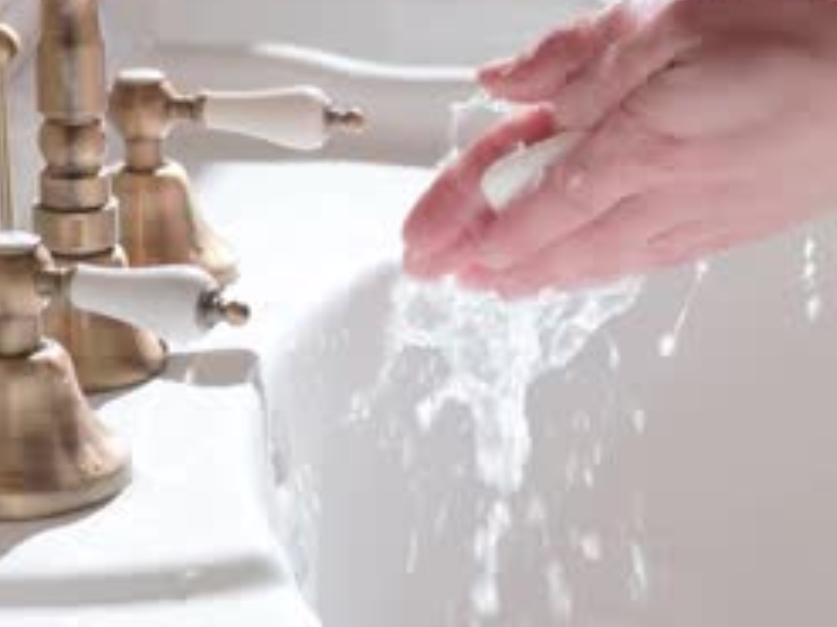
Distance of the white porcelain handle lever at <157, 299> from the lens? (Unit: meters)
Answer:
I'd estimate 1.41 m.
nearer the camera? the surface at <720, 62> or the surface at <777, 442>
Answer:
That's the surface at <720, 62>.
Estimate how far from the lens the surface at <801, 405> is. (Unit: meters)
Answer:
It's roughly 1.71 m from the lens.
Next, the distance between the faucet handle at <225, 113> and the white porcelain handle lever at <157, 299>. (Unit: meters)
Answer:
Roughly 0.15 m in a straight line.
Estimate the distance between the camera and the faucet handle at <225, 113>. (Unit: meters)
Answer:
It's about 1.55 m away.
